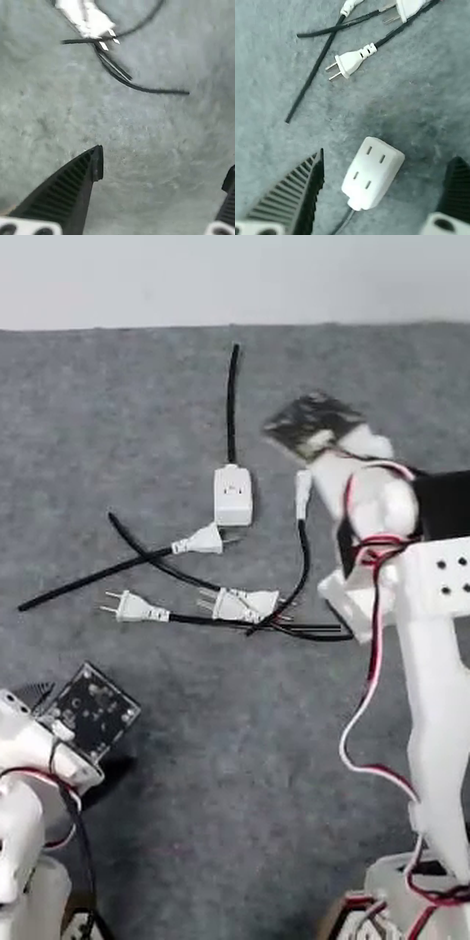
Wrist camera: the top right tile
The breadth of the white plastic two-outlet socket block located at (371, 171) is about 3.4 centimeters.
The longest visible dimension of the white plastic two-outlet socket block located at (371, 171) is 5.6 centimeters.
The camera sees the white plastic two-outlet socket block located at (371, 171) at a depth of 16.4 centimeters.
